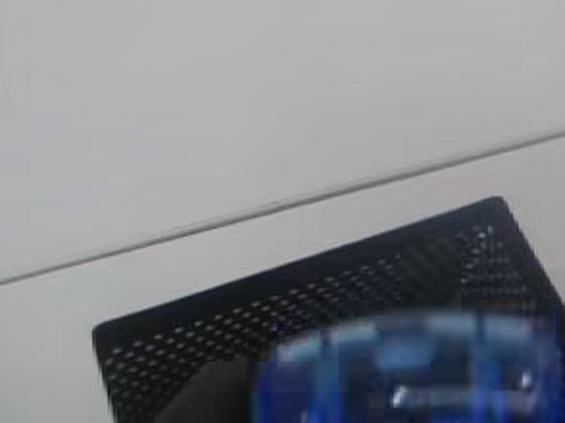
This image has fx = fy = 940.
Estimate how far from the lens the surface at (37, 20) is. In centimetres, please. About 32.7 centimetres.
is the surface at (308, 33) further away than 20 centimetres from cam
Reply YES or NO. YES.
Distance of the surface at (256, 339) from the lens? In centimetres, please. About 16.0 centimetres.
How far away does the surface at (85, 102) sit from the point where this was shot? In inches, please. About 12.2 inches.
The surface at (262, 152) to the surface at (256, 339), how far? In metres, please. About 0.147 metres.
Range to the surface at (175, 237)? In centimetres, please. About 28.4 centimetres.
